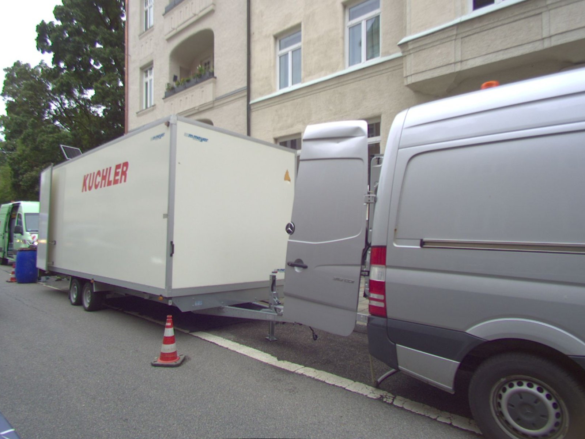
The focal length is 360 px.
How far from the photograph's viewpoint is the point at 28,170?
26568 mm

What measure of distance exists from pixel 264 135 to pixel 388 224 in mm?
3139

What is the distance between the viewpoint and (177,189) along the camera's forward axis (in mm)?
4585

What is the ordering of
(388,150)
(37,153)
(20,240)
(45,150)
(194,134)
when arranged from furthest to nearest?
(37,153), (45,150), (20,240), (194,134), (388,150)

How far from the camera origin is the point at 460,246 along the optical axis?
2.73 meters

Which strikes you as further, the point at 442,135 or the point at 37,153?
the point at 37,153

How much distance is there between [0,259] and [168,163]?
1456 centimetres

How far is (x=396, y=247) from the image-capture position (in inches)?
119

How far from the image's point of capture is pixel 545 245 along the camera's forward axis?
247 cm

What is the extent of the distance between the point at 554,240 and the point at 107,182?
5875 millimetres

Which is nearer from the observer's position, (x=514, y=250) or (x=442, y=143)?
(x=514, y=250)

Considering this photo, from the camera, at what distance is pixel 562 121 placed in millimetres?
2478

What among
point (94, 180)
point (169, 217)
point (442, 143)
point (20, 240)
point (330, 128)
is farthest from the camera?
point (20, 240)

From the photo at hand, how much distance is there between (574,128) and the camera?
8.06 ft

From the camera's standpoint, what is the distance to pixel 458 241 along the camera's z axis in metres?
2.76

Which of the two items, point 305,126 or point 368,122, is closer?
point 368,122

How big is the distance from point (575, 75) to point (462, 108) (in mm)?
667

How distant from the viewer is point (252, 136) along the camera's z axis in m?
5.56

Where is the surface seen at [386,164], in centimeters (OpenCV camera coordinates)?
(82, -47, 326)

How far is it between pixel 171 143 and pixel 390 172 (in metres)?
2.79

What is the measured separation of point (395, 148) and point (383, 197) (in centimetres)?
42

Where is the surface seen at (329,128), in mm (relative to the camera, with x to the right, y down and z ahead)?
(352, -864, 3582)

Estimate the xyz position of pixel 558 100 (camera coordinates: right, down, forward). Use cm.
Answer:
(173, -76, 251)
